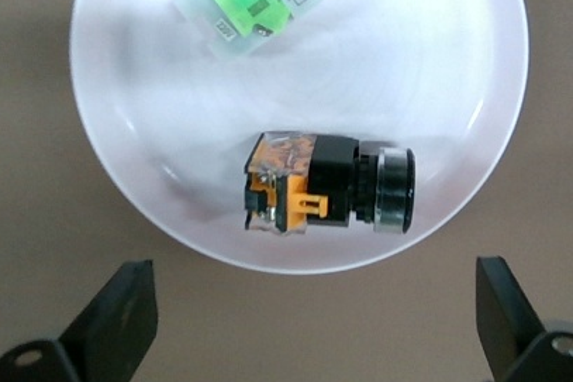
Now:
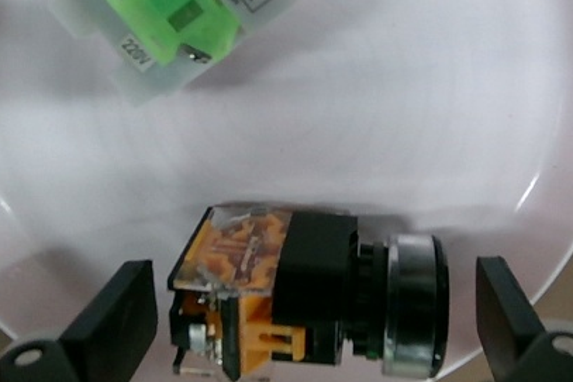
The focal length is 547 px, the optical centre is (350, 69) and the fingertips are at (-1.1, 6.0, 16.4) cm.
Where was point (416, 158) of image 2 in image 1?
[397, 102]
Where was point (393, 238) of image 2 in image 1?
[381, 150]
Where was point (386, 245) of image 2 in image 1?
[377, 154]
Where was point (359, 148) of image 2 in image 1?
[360, 95]
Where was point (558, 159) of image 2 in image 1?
[488, 104]
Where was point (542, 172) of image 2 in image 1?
[479, 113]
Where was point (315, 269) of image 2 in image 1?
[333, 162]
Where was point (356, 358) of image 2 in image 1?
[358, 222]
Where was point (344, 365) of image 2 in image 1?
[350, 227]
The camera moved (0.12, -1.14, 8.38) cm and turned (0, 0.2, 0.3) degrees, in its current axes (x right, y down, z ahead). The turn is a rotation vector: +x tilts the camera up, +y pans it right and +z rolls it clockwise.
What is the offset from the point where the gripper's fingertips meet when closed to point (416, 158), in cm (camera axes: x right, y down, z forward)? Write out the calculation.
In image 1: (397, 102)
Lens distortion: small
Without the rotation = (397, 102) rotated by (0, -0.2, -0.3) degrees = (395, 102)
Parallax in y = 102 - 158 = -56 px
Pixels from centre = 102 - 69 = 33 px
Depth = (focal length * move down - pixels from centre * move ahead) / parallax = (547 * (-1.14) - 33 * 8.38) / (-56) = (-623.58 - 276.54) / (-56) = -900.12 / (-56) = 16.1 cm
Right of the camera = (x - centre x) * depth / focal length = (416 - 350) * 16.1 / 547 = 1.9 cm
Down from the camera = (y - centre y) * depth / focal length = (158 - 69) * 16.1 / 547 = 2.6 cm
From the fingertips = (right, down, depth) - fingertips = (1.9, 2.6, 16.1) - (-1.1, 6.0, 16.4) = (3.0, -3.4, -0.3) cm
Between the fingers? no
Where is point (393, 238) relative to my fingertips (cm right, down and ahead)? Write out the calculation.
In image 1: (381, 150)
Lens distortion: small
Without the rotation = (381, 150) rotated by (0, -0.2, -0.3) degrees = (380, 150)
Parallax in y = 150 - 238 = -88 px
Pixels from centre = 150 - 69 = 81 px
Depth = (focal length * move down - pixels from centre * move ahead) / parallax = (547 * (-1.14) - 81 * 8.38) / (-88) = (-623.58 - 678.78) / (-88) = -1302.36 / (-88) = 14.8 cm
Right of the camera = (x - centre x) * depth / focal length = (393 - 350) * 14.8 / 547 = 1.2 cm
Down from the camera = (y - centre y) * depth / focal length = (238 - 69) * 14.8 / 547 = 4.6 cm
From the fingertips = (right, down, depth) - fingertips = (1.2, 4.6, 14.8) - (-1.1, 6.0, 16.4) = (2.3, -1.4, -1.6) cm
Between the fingers? maybe
